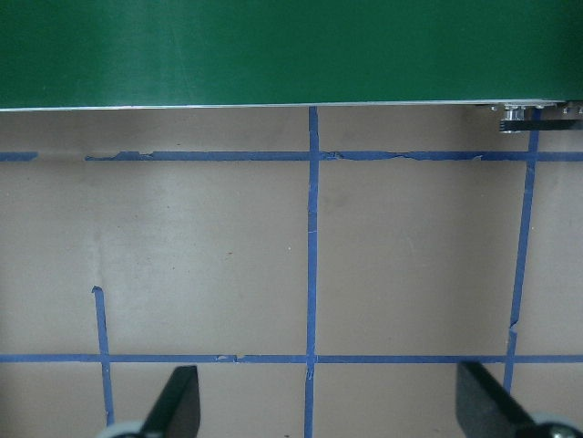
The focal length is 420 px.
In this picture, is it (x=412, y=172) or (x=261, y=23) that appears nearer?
(x=261, y=23)

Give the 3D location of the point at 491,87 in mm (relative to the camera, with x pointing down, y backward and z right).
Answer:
(-118, -379, 177)

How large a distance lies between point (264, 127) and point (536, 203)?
313mm

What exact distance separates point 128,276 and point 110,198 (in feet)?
0.303

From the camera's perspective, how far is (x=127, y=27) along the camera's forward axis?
37.3 centimetres

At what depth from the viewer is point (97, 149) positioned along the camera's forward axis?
0.463m

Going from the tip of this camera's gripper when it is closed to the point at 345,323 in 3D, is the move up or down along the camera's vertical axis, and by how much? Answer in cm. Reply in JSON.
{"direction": "down", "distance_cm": 6.5}

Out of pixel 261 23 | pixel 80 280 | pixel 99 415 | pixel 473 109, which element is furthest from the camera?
pixel 99 415

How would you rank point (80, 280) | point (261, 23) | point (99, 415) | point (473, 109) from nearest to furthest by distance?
point (261, 23)
point (473, 109)
point (80, 280)
point (99, 415)

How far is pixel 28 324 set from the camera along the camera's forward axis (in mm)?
501

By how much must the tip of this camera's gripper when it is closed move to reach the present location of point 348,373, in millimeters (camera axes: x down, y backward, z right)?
(129, -351, 55)

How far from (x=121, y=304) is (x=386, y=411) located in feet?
1.133

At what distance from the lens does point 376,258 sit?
48.5 centimetres

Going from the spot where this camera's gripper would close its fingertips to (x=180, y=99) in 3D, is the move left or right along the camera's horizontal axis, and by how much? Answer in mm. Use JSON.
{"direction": "left", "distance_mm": 113}

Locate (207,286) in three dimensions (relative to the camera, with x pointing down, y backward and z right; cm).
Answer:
(7.8, -49.2, -10.0)

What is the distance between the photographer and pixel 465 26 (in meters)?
0.371

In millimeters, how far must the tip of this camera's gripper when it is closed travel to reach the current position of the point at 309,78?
284

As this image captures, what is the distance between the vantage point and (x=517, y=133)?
1.501ft

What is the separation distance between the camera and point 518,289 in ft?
1.611

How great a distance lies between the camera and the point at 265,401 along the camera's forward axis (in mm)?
518

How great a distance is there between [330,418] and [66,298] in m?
0.347

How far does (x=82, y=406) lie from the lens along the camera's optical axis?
1.710 feet

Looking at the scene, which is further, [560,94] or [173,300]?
[173,300]

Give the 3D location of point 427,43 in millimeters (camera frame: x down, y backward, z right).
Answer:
(-155, -373, 118)

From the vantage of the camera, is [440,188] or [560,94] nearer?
[560,94]

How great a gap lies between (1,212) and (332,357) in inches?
16.39

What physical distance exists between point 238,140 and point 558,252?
0.384 metres
